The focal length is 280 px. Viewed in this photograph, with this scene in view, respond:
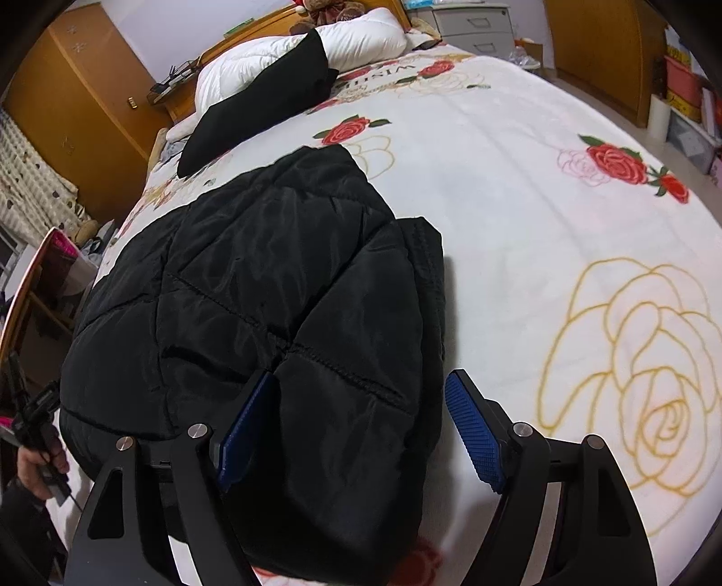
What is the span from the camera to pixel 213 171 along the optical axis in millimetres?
566

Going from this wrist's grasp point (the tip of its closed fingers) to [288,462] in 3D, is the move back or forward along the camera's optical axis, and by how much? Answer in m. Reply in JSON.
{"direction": "back", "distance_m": 0.036}

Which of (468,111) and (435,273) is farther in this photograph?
(468,111)

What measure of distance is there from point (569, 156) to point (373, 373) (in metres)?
0.312

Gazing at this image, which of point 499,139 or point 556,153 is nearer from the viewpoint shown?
point 556,153

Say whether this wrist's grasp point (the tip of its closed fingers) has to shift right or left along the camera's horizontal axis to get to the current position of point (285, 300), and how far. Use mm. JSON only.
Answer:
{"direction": "left", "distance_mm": 36}

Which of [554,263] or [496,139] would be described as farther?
[496,139]

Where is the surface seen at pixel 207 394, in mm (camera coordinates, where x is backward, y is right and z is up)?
(-115, -74, -45)

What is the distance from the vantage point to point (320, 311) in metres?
0.121

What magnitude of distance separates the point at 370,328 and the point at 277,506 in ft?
0.275

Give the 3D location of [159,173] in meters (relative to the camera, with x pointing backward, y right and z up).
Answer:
(-0.986, -0.977, 0.633)

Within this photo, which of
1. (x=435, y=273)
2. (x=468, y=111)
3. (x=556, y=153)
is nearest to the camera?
(x=435, y=273)

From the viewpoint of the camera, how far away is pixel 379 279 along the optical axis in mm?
125

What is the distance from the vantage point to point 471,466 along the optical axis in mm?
114

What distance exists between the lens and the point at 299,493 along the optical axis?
0.286 ft

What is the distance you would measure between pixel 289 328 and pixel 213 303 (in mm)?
49

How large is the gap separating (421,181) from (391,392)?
0.228 metres

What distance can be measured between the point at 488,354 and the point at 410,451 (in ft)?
0.266

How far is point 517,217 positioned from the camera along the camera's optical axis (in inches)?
7.57

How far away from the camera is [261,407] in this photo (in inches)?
3.68

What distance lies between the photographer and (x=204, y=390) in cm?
11.6

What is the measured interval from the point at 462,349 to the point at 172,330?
0.167 metres

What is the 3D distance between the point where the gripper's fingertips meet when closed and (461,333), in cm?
7.1

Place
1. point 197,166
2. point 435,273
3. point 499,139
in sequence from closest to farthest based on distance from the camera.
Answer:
point 435,273 → point 499,139 → point 197,166

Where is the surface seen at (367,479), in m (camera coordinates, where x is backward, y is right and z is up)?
(-0.087, 0.003, -0.065)

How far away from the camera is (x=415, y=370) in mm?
108

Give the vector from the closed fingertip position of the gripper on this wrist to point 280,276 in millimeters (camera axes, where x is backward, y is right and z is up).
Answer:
(-2, -39, 49)
